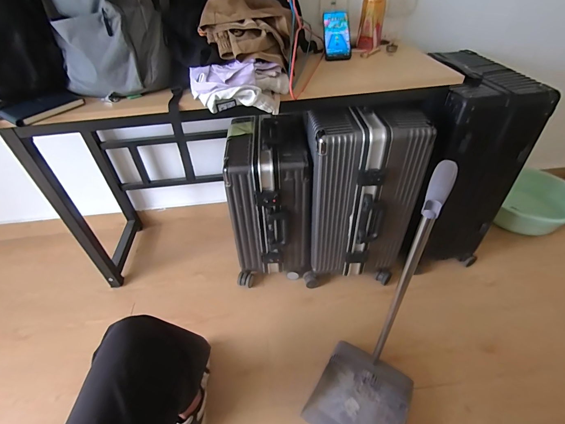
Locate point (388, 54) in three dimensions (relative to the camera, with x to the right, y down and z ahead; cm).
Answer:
(31.7, -47.0, 89.7)

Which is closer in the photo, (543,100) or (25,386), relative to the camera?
(543,100)

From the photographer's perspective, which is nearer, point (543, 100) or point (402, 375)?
point (543, 100)

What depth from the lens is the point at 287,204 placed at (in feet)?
3.000

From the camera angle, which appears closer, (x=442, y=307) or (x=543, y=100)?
(x=543, y=100)

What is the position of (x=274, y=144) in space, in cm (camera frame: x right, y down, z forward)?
(-2.4, -19.6, 86.8)

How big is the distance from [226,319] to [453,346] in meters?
0.745

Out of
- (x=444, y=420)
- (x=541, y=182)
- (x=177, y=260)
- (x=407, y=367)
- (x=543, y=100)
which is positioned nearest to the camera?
(x=543, y=100)

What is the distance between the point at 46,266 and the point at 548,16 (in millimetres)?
2525

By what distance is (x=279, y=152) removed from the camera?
0.844 metres

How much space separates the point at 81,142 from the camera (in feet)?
3.343

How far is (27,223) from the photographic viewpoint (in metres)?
1.296

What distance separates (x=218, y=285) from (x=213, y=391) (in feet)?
1.207

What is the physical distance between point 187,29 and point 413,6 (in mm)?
738

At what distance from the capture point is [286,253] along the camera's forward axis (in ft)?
3.498

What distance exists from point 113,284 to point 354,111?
3.461 feet

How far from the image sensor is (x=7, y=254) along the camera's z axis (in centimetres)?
122.6

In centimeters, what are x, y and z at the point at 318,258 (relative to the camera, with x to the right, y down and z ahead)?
(12.4, 15.9, 105.3)

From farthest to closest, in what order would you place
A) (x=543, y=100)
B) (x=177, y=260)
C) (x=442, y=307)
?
(x=177, y=260) → (x=442, y=307) → (x=543, y=100)

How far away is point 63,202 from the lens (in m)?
0.882

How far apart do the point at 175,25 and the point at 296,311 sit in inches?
36.77

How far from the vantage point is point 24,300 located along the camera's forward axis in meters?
1.128

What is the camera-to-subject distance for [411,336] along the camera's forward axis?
1009 mm
